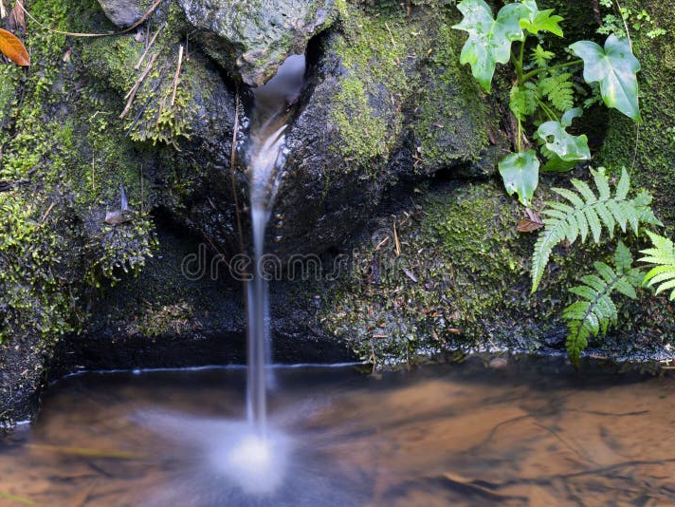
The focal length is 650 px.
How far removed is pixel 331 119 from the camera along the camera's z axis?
3.28 m

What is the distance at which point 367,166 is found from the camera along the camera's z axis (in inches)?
135

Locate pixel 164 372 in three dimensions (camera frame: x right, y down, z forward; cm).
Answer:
(-104, 71, 386)

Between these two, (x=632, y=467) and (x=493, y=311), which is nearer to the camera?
(x=632, y=467)

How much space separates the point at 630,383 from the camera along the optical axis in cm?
369

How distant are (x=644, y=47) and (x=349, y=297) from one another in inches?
89.3

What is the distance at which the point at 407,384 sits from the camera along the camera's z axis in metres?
3.75

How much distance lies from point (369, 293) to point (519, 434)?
1.18 m

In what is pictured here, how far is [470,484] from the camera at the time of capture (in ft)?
9.80

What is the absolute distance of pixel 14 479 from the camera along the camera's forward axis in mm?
2966

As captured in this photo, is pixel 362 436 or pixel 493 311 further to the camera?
pixel 493 311

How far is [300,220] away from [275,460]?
1.22 meters

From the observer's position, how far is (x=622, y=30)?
150 inches

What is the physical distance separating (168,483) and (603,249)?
2750mm

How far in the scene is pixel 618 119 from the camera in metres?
3.95

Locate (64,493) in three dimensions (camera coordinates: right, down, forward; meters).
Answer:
(-1.23, 1.08, 2.91)

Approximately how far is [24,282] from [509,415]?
2624 mm

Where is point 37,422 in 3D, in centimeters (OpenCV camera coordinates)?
(-156, 88, 335)

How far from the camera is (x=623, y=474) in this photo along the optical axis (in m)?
3.02

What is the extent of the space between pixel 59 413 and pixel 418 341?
2073mm

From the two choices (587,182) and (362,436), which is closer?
(362,436)
